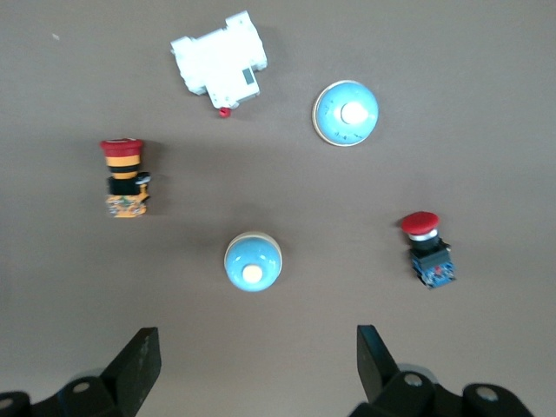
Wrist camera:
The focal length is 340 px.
A grasp on the white circuit breaker requires a jaw opening of about 7.6 centimeters.
